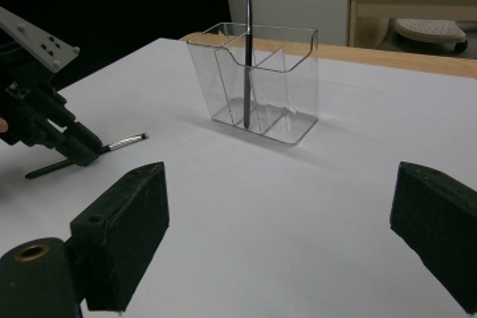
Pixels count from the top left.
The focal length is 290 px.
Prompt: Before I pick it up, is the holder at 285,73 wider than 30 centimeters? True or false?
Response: false

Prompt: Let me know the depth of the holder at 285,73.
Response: 25.0 centimeters

